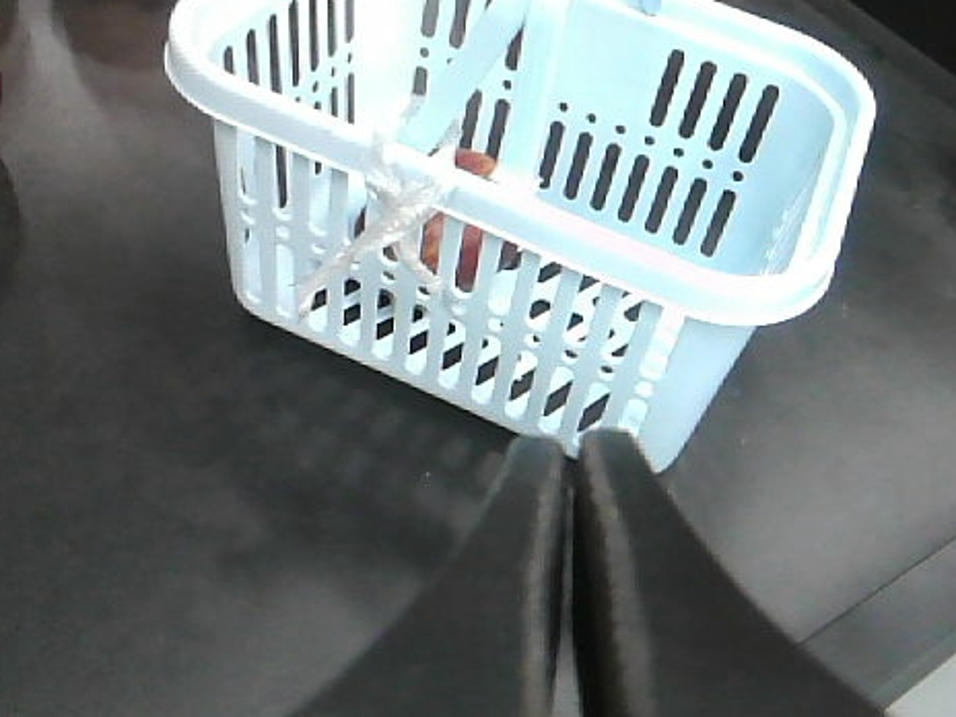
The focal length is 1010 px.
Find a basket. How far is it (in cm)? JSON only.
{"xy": [205, 25], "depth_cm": 40.4}
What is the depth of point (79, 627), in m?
0.36
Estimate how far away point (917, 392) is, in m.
0.54
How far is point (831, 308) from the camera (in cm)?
57.4
